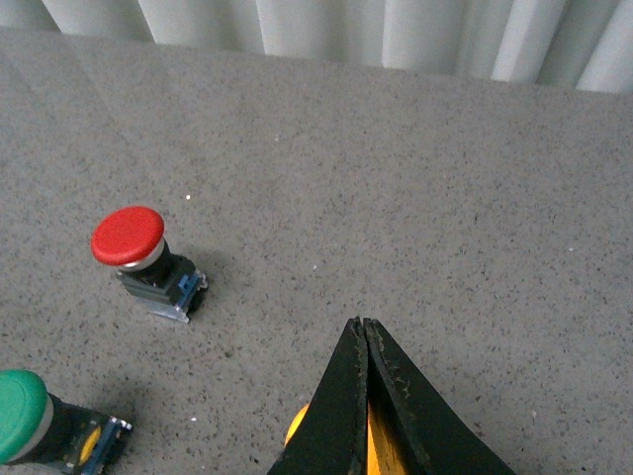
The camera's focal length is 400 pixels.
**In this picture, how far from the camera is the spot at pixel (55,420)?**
It's roughly 17.3 centimetres from the lens.

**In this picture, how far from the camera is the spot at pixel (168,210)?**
It's roughly 31.4 centimetres from the lens.

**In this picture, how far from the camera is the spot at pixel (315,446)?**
It's roughly 6.0 centimetres from the lens.

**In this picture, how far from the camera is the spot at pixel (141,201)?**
It's roughly 32.3 centimetres from the lens.

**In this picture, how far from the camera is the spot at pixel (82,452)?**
It's roughly 18.3 centimetres from the lens.

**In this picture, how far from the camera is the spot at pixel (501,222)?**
It's roughly 27.6 centimetres from the lens.

